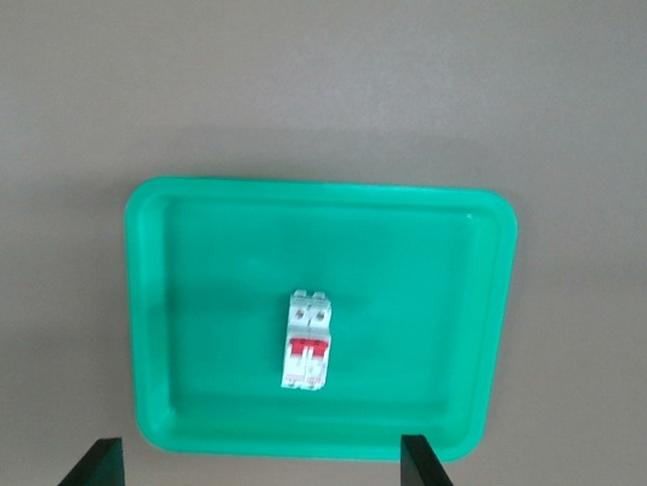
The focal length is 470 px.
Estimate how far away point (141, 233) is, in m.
0.401
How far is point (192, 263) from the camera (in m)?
0.434
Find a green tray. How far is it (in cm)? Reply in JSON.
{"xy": [409, 264], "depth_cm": 43.2}
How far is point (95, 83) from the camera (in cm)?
39.2
